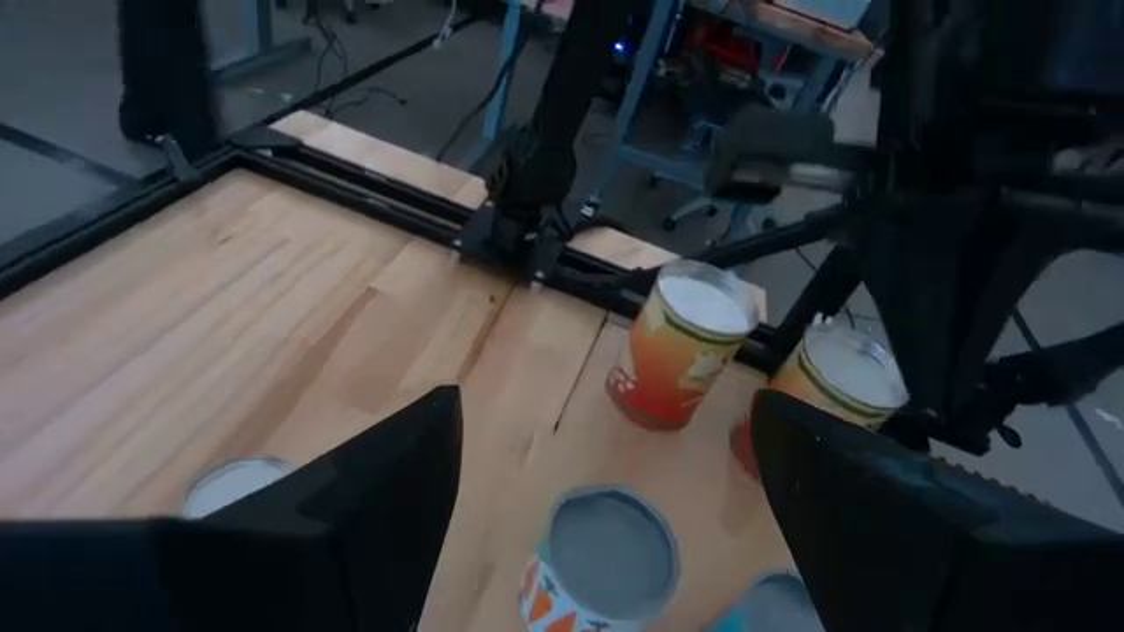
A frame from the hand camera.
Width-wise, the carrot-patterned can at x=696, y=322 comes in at 6.2 centimeters.
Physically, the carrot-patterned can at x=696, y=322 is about 11.8 centimeters in length.
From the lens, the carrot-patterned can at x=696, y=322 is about 33.8 centimeters away.
